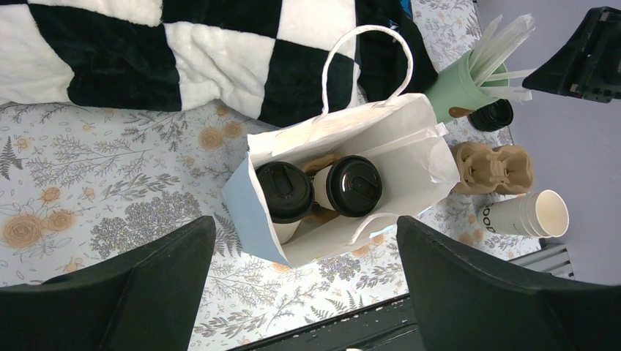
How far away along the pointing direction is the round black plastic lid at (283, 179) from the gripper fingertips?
About 7.1 inches, forward only.

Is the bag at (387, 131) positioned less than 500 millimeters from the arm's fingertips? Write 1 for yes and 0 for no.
1

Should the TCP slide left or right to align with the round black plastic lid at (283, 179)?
Left, that's it.

